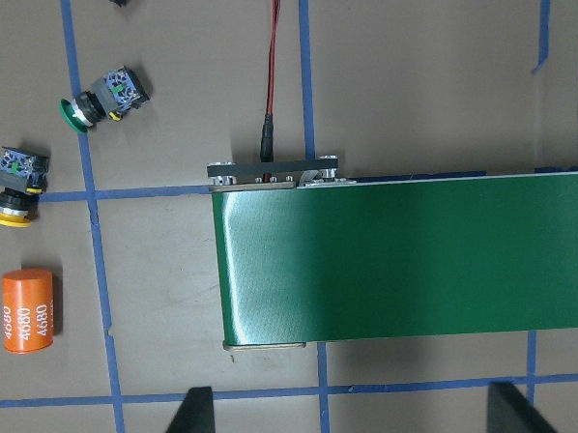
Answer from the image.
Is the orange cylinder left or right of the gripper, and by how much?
31.0 cm to the left
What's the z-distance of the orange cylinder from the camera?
46.3 cm
